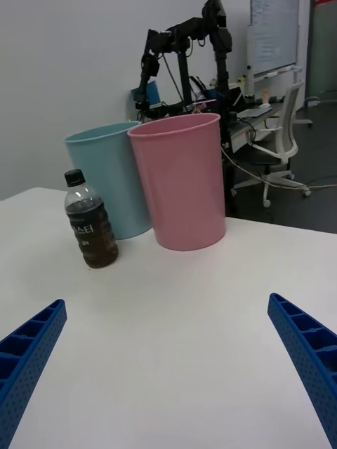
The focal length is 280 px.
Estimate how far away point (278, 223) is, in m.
2.071
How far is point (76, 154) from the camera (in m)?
0.524
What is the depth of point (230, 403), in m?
0.273
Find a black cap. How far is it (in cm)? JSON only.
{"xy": [76, 177], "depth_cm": 45.7}
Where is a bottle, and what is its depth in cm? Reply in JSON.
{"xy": [89, 220], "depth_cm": 47.4}
